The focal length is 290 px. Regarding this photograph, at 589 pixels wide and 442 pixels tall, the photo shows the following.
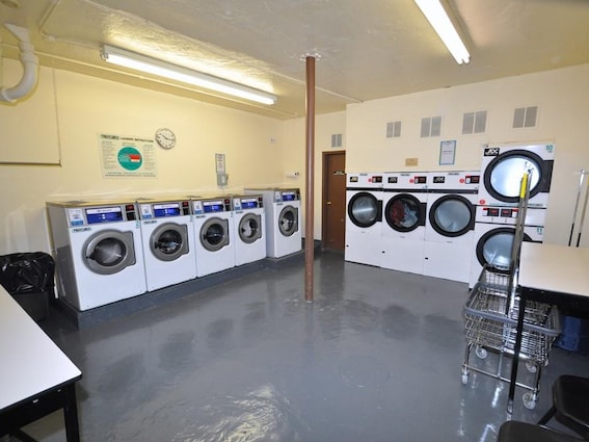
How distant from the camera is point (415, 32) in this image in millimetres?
2664

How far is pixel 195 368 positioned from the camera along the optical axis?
96.1 inches

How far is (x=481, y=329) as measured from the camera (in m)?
2.21

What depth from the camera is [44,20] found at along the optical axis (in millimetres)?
2614

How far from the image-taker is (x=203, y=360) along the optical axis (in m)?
2.54

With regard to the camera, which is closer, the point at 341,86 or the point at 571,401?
the point at 571,401

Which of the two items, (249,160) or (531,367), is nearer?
(531,367)

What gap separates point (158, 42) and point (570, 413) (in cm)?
409

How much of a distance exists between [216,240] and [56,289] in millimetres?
1936

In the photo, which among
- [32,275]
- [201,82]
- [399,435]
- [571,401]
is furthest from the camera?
[201,82]

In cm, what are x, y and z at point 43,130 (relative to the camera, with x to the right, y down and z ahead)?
(-295, -106, 361)

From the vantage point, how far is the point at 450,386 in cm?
215

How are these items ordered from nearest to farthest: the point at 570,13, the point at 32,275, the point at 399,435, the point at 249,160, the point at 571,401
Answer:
the point at 571,401 < the point at 399,435 < the point at 570,13 < the point at 32,275 < the point at 249,160

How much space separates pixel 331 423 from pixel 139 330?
2.21 meters

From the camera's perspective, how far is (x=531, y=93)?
3605 mm

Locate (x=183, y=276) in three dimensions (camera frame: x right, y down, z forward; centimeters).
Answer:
(-146, 72, 396)

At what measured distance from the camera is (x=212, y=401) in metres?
2.07

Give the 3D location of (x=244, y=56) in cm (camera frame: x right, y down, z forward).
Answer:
(-55, -184, 333)

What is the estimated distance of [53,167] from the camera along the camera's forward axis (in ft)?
12.3

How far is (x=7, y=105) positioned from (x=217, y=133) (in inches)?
106

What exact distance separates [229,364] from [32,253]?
268 centimetres

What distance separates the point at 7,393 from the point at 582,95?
5291 millimetres

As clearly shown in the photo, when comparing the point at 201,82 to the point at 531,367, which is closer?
the point at 531,367
